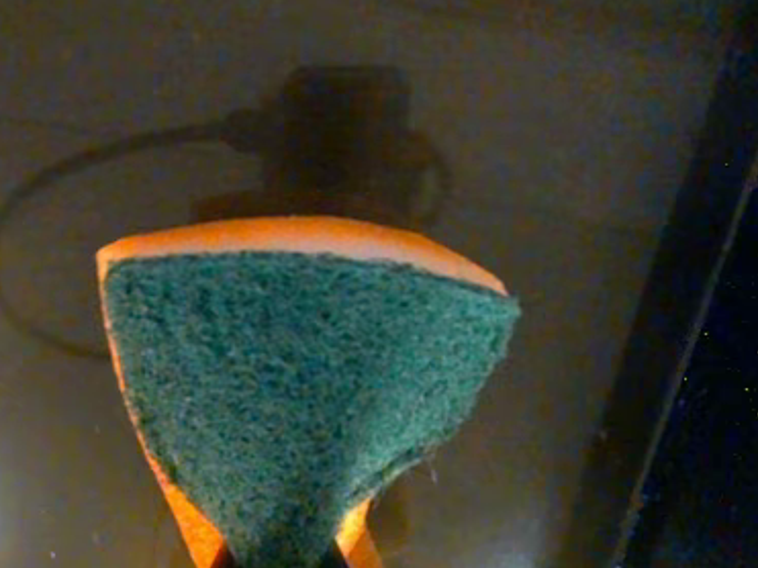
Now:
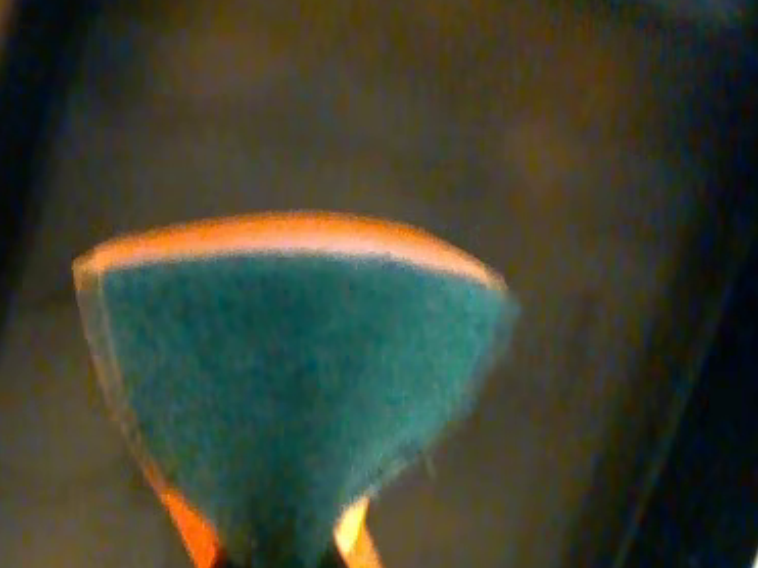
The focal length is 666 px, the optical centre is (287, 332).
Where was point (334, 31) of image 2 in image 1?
out of view
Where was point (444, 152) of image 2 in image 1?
out of view
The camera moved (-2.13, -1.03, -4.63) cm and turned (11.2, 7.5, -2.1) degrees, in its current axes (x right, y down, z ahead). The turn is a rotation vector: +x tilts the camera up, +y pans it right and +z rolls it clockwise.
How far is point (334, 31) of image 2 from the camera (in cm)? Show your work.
Match in image 1: out of view, so can't triangulate
Estimated depth ≈ 17.0 cm
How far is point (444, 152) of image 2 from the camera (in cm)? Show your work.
Match in image 1: out of view, so can't triangulate
Estimated depth ≈ 17.5 cm
